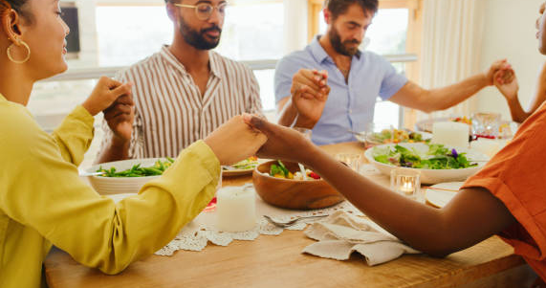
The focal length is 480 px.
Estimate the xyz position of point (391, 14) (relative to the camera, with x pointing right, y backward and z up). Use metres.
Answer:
(1.59, -6.40, 1.73)

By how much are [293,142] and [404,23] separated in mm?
5565

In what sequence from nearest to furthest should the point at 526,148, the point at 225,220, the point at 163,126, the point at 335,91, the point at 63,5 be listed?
the point at 526,148 → the point at 225,220 → the point at 163,126 → the point at 335,91 → the point at 63,5

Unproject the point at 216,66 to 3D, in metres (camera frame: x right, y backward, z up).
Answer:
(-0.29, -2.41, 0.39)

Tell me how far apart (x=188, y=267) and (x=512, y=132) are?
1846mm

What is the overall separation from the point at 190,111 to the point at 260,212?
3.64 ft

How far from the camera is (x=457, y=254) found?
106cm

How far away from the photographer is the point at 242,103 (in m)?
2.47

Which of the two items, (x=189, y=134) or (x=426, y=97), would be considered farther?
(x=426, y=97)

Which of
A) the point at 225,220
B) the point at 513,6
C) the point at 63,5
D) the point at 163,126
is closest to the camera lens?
the point at 225,220

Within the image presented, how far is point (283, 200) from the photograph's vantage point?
132 cm

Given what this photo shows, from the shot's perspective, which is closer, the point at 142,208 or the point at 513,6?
the point at 142,208

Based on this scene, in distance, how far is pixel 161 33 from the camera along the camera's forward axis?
352 inches

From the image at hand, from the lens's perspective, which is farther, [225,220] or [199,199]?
[225,220]

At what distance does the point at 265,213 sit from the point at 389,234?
0.35m

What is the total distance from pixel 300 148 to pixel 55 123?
510cm

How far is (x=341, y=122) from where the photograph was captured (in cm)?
277

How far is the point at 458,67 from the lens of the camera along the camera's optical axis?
4891mm

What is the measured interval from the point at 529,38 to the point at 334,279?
4276 millimetres

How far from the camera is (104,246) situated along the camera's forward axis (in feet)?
2.93

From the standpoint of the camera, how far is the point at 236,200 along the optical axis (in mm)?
1175

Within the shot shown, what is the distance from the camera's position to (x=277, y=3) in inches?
356

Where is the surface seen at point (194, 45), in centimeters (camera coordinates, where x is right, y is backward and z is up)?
(-38, -231, 48)
